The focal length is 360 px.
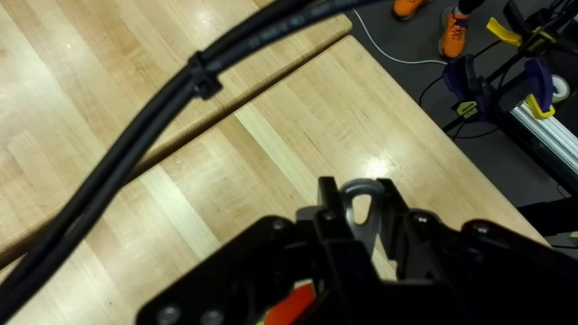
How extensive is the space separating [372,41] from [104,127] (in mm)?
1585

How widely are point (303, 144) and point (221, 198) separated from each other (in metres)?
0.116

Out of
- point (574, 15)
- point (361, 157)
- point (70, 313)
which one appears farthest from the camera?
point (574, 15)

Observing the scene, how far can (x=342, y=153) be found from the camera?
0.432 metres

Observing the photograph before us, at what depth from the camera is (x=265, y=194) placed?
0.406 meters

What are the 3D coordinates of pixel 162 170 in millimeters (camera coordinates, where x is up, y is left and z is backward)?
(-9, 140, -398)

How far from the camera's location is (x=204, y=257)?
380 millimetres

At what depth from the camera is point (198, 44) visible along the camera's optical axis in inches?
17.66

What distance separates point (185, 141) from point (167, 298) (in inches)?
13.84

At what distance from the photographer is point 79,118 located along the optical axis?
40.3 centimetres

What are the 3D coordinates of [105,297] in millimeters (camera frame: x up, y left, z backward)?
(-136, 185, -359)

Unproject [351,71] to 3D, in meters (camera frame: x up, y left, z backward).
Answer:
(0.118, -0.081, -0.464)

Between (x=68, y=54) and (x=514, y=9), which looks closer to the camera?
(x=68, y=54)

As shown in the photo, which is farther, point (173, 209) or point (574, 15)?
point (574, 15)

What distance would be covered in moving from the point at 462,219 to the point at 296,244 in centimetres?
37.7

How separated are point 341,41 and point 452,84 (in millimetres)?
303

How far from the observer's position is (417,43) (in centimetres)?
177.6

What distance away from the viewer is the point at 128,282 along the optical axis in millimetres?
365

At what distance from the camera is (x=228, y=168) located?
40.8 centimetres

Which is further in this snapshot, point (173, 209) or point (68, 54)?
point (68, 54)

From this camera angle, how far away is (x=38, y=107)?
402mm

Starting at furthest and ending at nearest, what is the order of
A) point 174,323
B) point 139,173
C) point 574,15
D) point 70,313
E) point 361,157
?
point 574,15
point 361,157
point 139,173
point 70,313
point 174,323

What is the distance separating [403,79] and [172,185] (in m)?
1.529
